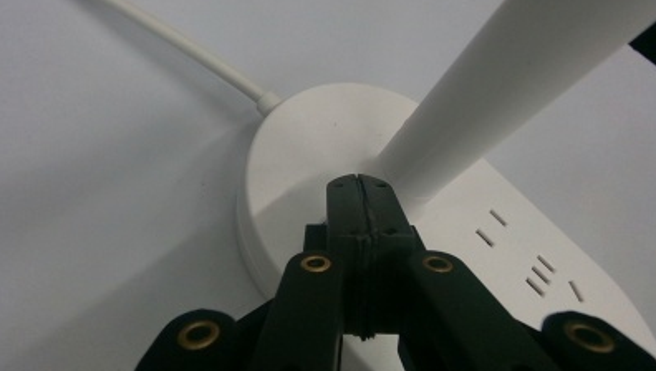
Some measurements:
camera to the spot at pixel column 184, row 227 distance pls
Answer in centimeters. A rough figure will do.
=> It's roughly 13 cm from the lens.
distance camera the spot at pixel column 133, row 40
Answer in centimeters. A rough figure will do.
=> It's roughly 16 cm from the lens.
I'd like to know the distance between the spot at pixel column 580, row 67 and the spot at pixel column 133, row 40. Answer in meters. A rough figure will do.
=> Just about 0.17 m.
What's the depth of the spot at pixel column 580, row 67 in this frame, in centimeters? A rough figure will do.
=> Estimated at 7 cm.
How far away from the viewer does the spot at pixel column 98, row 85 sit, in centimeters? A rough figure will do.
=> About 14 cm from the camera.
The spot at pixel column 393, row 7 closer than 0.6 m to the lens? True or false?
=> True
